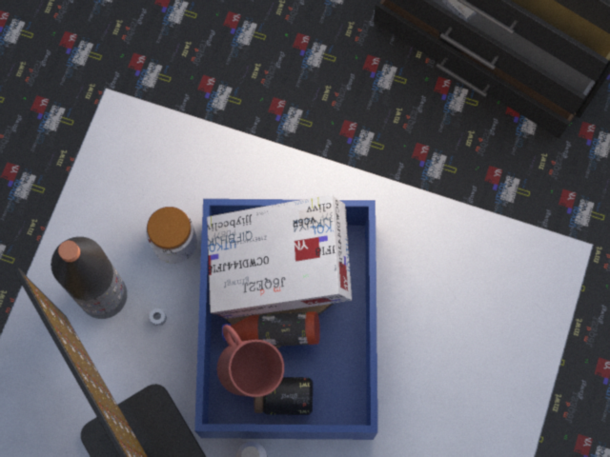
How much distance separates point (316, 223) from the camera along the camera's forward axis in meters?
1.827

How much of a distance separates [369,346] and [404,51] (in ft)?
4.727

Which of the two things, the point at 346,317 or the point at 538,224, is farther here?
the point at 538,224

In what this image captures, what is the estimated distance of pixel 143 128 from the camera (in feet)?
6.845

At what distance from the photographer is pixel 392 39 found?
3.132 meters

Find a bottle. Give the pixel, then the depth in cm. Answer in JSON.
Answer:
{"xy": [279, 328], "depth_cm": 188.4}

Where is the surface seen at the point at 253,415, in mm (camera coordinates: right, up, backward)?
(-91, -327, -1932)

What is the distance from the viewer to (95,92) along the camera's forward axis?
3082 mm

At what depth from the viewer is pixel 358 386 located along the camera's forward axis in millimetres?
1948

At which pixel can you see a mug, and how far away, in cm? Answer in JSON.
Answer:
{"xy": [249, 366], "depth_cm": 188.0}

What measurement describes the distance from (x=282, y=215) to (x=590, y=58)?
1.118 metres

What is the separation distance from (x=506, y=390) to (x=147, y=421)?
2.073 ft

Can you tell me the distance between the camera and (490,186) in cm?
301.0

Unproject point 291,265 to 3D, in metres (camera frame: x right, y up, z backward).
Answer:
(-0.023, -0.061, -1.827)

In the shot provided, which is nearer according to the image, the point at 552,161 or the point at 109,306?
the point at 109,306

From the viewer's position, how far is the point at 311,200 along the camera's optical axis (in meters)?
1.841

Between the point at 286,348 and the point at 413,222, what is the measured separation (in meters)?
0.331

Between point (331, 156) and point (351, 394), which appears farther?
point (331, 156)

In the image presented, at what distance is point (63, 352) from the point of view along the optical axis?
1.544 metres
